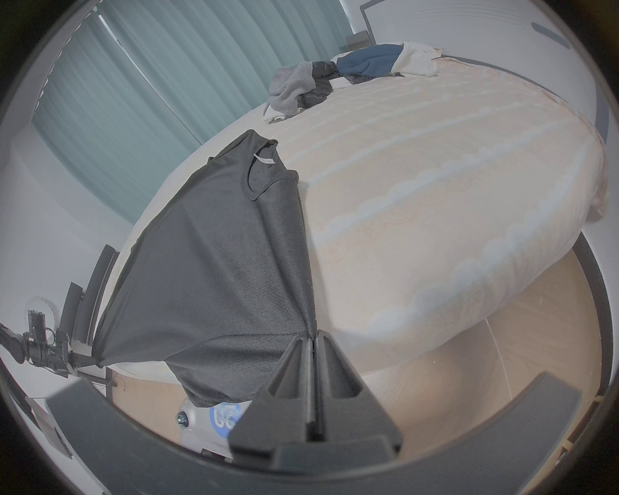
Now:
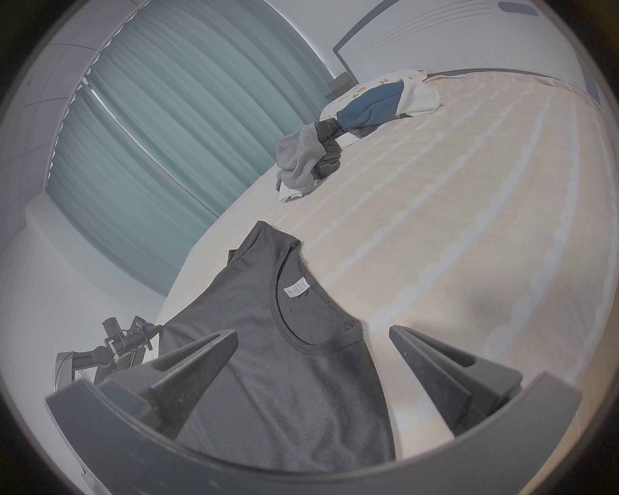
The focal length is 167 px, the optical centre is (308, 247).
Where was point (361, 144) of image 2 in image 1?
[352, 89]
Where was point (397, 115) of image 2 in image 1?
[392, 73]
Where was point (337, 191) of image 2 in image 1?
[317, 114]
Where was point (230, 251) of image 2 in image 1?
[213, 159]
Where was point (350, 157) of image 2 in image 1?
[338, 94]
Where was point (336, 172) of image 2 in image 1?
[320, 104]
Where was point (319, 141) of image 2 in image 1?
[312, 76]
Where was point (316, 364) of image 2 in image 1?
[264, 202]
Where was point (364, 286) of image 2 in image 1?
[314, 158]
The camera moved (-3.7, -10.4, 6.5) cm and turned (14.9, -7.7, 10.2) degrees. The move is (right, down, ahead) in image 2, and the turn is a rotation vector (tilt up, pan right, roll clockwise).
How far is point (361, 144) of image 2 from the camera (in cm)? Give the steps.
Same point in image 1: (352, 89)
Lens distortion: too large to triangulate
Depth: about 39.7 cm
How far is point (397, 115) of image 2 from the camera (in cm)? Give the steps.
Same point in image 1: (392, 73)
Lens distortion: too large to triangulate
Depth: about 35.5 cm
